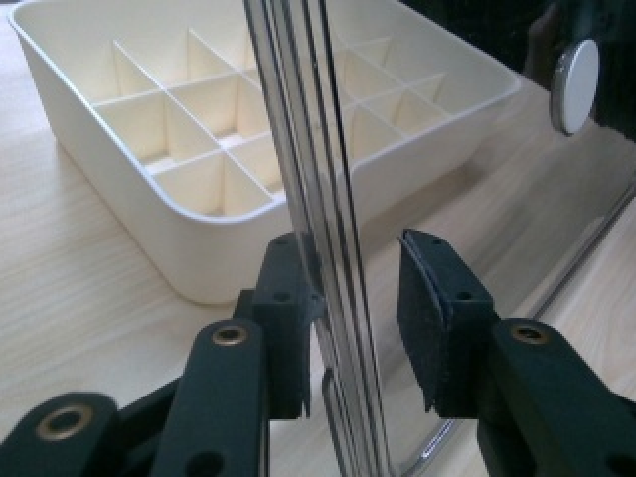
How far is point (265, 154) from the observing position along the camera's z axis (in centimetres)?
26.5

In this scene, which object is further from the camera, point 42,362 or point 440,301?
point 42,362

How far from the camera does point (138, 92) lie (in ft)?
0.937

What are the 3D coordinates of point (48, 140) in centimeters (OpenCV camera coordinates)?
(-17.6, -6.4, 27.8)

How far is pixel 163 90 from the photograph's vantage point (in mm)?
260

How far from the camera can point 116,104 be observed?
0.801 ft

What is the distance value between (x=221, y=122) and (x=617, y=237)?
33.3 cm

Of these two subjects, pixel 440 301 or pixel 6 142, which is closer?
pixel 440 301

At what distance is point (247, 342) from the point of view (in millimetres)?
70

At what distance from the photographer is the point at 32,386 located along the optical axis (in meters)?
0.186

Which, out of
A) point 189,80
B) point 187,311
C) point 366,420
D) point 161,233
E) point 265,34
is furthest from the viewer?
point 189,80

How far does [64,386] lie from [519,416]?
194 millimetres

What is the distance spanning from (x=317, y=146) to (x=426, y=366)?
48mm

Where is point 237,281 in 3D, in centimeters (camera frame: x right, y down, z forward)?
(-4.0, 2.1, 21.4)

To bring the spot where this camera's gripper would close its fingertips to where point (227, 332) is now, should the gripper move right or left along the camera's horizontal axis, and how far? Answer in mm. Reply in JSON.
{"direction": "left", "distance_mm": 24}

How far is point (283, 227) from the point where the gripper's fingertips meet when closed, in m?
0.090

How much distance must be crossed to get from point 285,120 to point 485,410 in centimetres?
6.2

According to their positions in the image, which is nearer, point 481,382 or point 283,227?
point 481,382

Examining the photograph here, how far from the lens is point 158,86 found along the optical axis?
26.3 centimetres

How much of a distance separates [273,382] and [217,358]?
0.057ft

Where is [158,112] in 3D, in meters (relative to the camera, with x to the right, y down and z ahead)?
(-0.099, -0.078, 0.267)

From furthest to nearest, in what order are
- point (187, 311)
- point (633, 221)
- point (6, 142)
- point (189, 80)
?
point (633, 221), point (189, 80), point (6, 142), point (187, 311)

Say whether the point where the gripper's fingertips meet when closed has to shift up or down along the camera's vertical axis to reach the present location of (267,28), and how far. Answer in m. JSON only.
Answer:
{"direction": "up", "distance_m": 0.042}

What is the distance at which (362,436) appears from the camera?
0.343 ft

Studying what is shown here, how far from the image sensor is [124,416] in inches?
2.49

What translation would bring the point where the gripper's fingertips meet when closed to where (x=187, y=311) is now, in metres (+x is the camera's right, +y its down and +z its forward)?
(-0.077, 0.031, 0.112)

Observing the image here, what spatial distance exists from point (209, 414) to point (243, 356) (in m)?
0.012
